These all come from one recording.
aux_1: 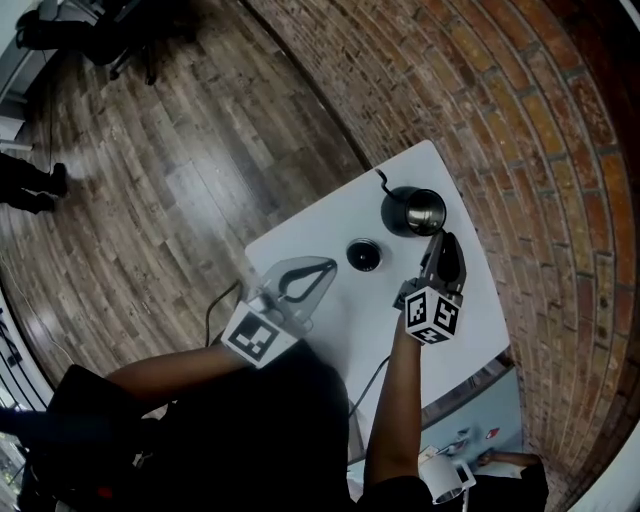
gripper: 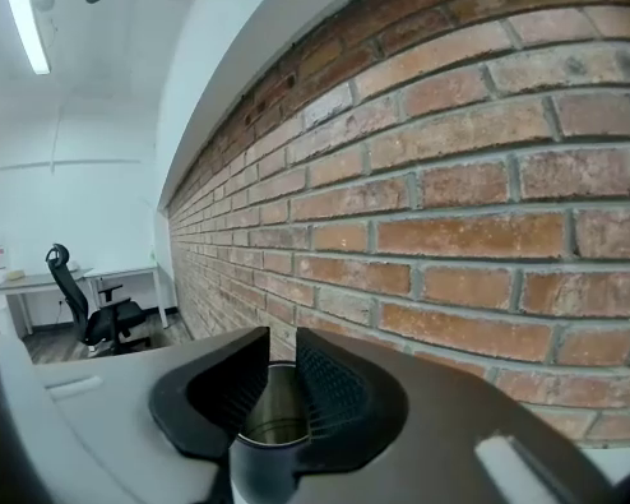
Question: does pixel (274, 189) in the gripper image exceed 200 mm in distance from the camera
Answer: yes

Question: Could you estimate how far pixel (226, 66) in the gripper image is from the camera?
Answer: approximately 286 mm

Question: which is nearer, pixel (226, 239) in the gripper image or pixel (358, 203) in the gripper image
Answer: pixel (358, 203) in the gripper image

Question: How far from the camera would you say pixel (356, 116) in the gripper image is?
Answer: approximately 255 mm

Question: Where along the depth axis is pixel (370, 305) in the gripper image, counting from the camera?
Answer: approximately 290 mm

